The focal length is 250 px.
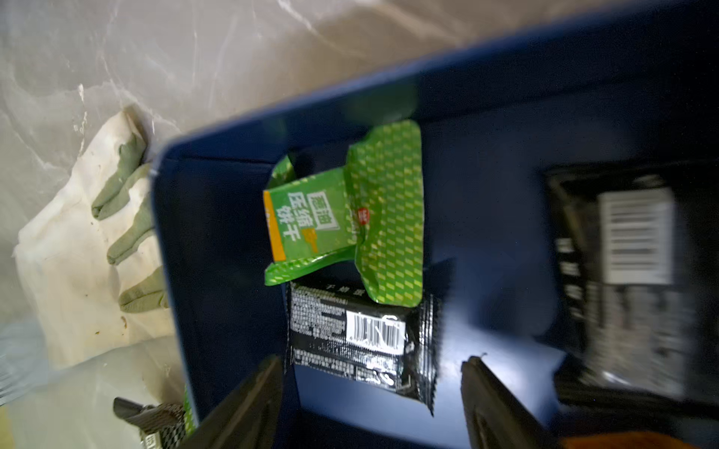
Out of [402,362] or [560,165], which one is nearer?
[560,165]

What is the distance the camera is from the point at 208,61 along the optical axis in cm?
14.8

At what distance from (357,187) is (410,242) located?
31 millimetres

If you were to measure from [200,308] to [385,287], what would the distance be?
0.077 meters

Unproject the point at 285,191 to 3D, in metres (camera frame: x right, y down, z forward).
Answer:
(-0.034, -0.014, 0.111)

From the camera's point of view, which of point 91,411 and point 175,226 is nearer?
point 175,226

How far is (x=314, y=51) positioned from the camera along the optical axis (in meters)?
0.124

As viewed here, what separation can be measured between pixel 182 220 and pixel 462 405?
117 mm

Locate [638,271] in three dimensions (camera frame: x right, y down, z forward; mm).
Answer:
(86, 14, 79)

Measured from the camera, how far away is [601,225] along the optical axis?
0.270ft

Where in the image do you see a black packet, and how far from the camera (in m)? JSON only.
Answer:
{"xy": [362, 341], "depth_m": 0.117}

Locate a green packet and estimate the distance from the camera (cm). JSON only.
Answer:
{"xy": [311, 229], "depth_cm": 10.9}

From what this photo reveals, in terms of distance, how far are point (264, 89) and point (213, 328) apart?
4.50 inches

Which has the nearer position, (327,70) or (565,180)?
(565,180)

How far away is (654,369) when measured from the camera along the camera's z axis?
0.080m

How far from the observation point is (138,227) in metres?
0.174

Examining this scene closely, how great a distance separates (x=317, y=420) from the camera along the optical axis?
155 millimetres

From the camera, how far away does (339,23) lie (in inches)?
4.63

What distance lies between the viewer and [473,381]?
7.8 cm
